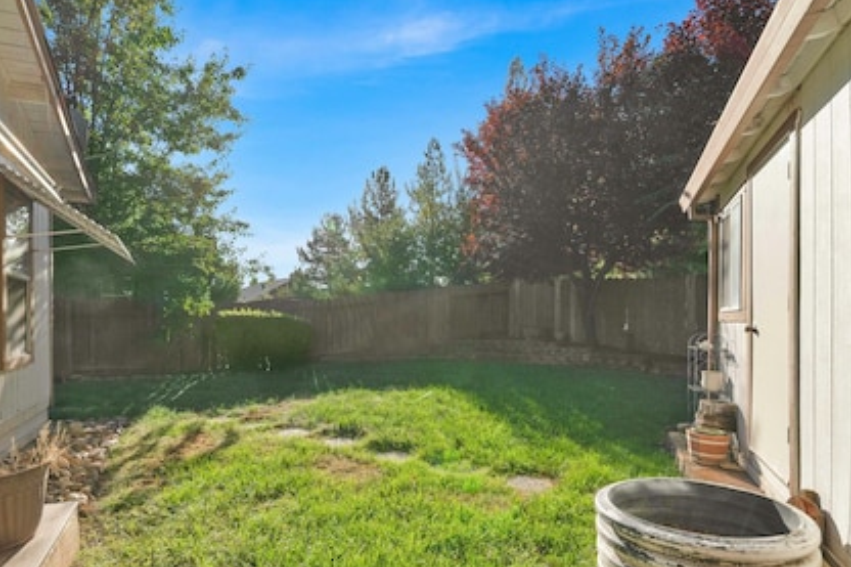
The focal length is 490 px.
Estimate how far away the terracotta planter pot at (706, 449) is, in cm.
360.9
